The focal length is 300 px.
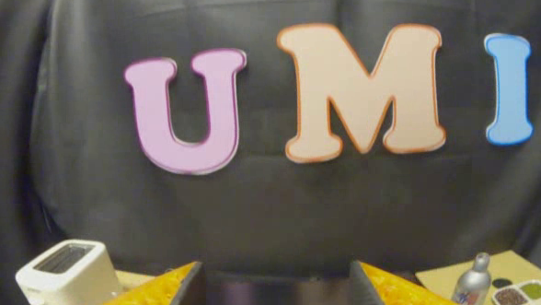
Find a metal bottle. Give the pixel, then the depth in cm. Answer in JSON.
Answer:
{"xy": [472, 283], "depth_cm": 36.0}

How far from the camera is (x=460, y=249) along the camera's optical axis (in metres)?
0.641

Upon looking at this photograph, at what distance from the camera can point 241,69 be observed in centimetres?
62.3

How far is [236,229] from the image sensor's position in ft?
2.255

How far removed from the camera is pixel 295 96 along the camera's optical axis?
2.038 feet

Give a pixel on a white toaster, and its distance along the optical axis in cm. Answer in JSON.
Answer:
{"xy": [66, 275], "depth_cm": 36.8}

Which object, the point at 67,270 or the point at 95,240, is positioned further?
the point at 95,240

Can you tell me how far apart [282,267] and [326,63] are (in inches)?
21.81

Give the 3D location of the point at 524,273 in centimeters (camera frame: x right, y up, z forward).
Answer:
(60.3, -33.8, 46.7)

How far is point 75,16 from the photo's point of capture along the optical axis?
64.9 cm

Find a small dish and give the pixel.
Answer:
(528, 297)

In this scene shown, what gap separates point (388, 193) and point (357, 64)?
0.337m

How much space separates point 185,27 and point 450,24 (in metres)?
0.625

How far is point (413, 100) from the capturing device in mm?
596

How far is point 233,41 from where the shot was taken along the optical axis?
0.618 meters

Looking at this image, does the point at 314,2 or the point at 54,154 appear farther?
the point at 54,154

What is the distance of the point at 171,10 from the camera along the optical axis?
624mm

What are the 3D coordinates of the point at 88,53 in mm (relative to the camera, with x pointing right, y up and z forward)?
(-487, 296, 657)

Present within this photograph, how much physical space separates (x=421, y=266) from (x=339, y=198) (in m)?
0.324

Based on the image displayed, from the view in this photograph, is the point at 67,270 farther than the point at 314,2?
No
